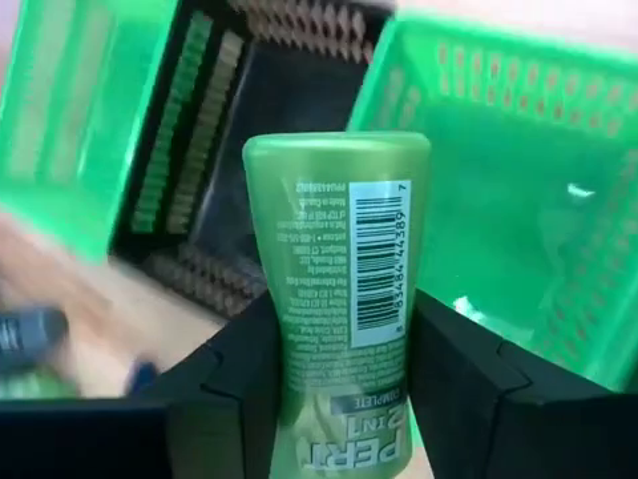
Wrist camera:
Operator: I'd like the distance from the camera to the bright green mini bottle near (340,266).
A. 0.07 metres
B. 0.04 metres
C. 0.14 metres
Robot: A. 0.07 metres
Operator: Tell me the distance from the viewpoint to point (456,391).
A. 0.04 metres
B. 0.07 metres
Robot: B. 0.07 metres
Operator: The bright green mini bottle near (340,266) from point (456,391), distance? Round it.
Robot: 0.03 metres
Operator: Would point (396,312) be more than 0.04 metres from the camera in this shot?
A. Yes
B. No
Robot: A. Yes
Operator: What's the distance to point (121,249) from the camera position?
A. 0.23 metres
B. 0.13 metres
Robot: A. 0.23 metres
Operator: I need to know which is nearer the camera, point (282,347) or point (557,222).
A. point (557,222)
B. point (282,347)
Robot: B. point (282,347)
